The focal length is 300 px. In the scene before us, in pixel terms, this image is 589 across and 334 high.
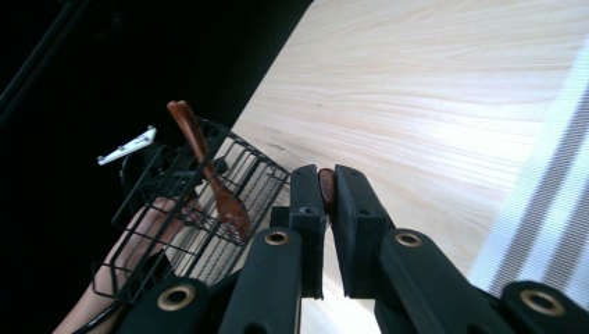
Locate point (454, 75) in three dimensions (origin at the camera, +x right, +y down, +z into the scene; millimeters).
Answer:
(164, -93, 307)

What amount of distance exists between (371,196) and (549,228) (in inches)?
7.49

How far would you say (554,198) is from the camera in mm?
204

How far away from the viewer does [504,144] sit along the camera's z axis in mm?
242

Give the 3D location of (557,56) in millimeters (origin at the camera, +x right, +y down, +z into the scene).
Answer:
(217, -91, 247)

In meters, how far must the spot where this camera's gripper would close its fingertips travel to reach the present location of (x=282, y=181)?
0.28

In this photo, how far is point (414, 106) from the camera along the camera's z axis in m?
0.32

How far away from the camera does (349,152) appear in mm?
358

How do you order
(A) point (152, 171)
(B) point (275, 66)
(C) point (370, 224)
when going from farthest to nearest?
1. (B) point (275, 66)
2. (A) point (152, 171)
3. (C) point (370, 224)

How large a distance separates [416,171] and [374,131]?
0.263 feet

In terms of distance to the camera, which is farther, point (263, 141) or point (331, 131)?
point (263, 141)

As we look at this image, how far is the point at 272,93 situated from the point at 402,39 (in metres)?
0.26

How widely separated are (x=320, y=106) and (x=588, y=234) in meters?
0.32

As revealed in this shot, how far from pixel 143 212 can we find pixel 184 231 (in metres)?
0.16

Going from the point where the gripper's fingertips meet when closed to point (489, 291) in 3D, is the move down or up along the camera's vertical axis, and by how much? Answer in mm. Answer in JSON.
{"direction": "down", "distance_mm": 78}

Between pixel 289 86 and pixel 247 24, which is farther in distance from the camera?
pixel 247 24

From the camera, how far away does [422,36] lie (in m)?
0.37

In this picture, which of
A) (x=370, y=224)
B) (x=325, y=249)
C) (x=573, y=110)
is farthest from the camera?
(x=325, y=249)

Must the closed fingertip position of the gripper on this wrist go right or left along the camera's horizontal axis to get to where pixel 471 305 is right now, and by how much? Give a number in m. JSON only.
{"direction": "right", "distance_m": 0.020}

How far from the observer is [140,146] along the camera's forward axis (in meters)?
0.42

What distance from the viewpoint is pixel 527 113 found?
0.794 ft

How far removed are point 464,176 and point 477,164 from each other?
0.01m

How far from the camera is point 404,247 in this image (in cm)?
6.5

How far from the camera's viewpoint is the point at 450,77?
1.017 ft

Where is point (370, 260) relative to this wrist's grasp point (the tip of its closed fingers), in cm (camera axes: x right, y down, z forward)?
(1.0, 1.7, -3.8)

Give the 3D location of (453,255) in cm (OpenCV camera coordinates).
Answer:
(12.2, 6.8, 23.0)

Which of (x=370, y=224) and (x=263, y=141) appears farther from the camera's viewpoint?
(x=263, y=141)
